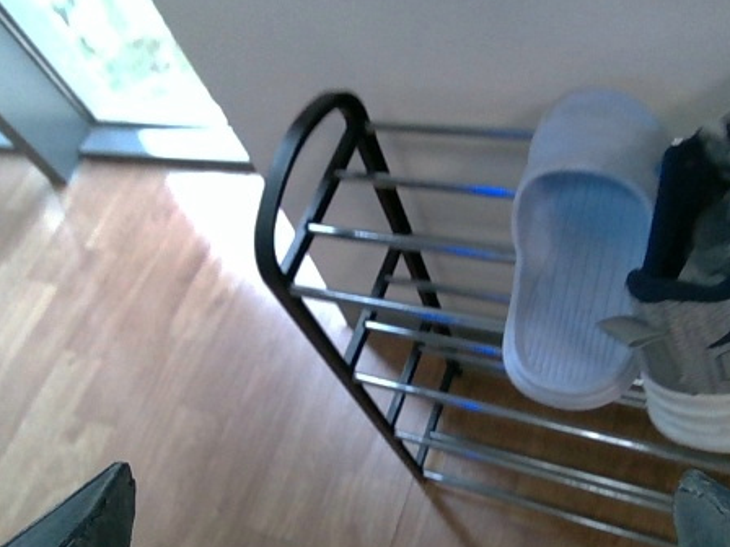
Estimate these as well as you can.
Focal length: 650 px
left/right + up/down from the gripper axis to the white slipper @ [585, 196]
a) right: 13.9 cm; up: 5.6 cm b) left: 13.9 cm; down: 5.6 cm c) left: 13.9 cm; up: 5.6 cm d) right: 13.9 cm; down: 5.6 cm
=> d
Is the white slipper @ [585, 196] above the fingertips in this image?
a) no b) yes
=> b
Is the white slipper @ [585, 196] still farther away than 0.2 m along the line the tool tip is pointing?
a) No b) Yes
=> b
